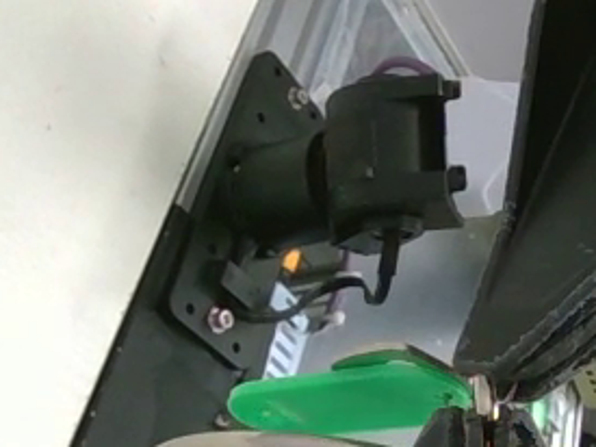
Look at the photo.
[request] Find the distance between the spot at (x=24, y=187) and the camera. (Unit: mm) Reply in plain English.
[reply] The camera is 452 millimetres from the spot at (x=24, y=187).
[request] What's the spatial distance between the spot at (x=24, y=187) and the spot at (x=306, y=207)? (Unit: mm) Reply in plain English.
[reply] Looks like 143 millimetres.
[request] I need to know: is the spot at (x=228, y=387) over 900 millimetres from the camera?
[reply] no
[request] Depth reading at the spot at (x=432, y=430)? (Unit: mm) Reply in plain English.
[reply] I'd estimate 124 millimetres.
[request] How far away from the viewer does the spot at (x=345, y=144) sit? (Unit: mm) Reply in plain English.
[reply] 485 millimetres or so.
